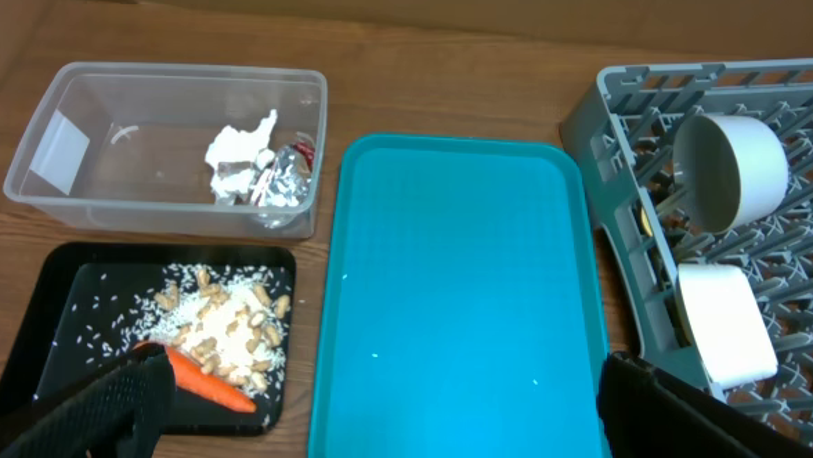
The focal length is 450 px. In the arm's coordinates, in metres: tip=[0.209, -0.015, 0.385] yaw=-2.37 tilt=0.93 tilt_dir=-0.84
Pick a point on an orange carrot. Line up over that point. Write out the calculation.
Orange carrot: pixel (206, 386)
Going straight down, the gripper lands at: (365, 422)
Offset right in the image ~ -0.156 m
Offset up in the image ~ 0.030 m
Image right, in the arm's axes = (cos(yaw), sin(yaw)) = (cos(-2.37), sin(-2.37)) = (-0.717, -0.697)
Image up, in the arm's axes = (-sin(yaw), cos(yaw)) = (0.697, -0.717)
Move = offset right * image right + offset up * image up = -0.156 * (-0.717, -0.697) + 0.030 * (0.697, -0.717) = (0.133, 0.087) m
Goal = tip + move = (0.209, -0.015) + (0.133, 0.087) = (0.342, 0.072) m
Length of the move = sqrt(0.133**2 + 0.087**2) = 0.159 m
Lined up already (within 0.02 m)? 0.159 >= 0.02, so no
